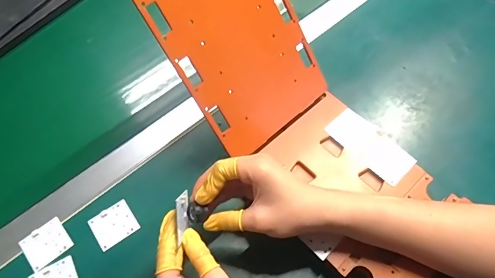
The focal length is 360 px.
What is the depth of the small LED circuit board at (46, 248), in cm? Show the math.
Opposite edges: (26, 257), (66, 231)
Actual size ≈ 5.6 cm
Apparent size = √((66 − 26)² + (257 − 231)²) = 48 px
Depth = focal length × actual size ÷ apparent size = 360 × 5.6 ÷ 48 = 42.0 cm
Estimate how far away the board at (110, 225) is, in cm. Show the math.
Opposite edges: (94, 236), (133, 213)
Actual size ≈ 5.3 cm
Apparent size = √((133 − 94)² + (236 − 213)²) = 45 px
Depth = focal length × actual size ÷ apparent size = 360 × 5.3 ÷ 45 = 42.4 cm
